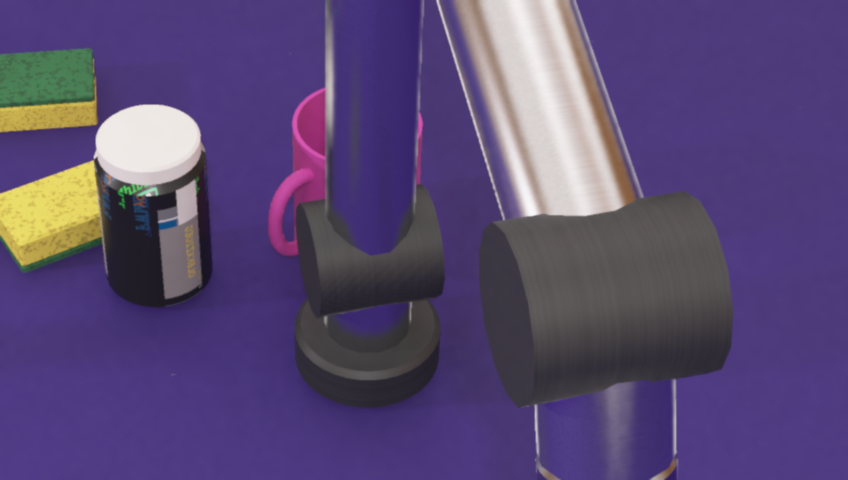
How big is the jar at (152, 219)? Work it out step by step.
Real size ≈ 14.1 cm
Edge pixels: (146, 105), (158, 306)
Size in the image = √((158 - 146)² + (306 - 105)²) = 201 px
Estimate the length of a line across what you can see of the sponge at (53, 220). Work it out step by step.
Real size ≈ 6.0 cm
Edge pixels: (39, 180), (67, 256)
Size in the image = √((67 - 39)² + (256 - 180)²) = 81 px
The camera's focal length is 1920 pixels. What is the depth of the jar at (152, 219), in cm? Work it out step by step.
Distance = focal length · real size / size in the image = 1920 · 14.1 / 201 = 134.7 cm
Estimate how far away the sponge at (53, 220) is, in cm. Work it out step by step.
Distance = focal length · real size / size in the image = 1920 · 6.0 / 81 = 142.2 cm
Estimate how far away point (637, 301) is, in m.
0.73
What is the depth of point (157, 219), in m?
1.27
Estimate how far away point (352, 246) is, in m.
1.20
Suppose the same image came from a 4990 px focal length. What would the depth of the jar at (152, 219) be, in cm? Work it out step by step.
Distance = focal length · real size / size in the image = 4990 · 14.1 / 201 = 350.0 cm
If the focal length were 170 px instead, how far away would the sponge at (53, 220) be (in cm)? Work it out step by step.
Distance = focal length · real size / size in the image = 170 · 6.0 / 81 = 12.6 cm
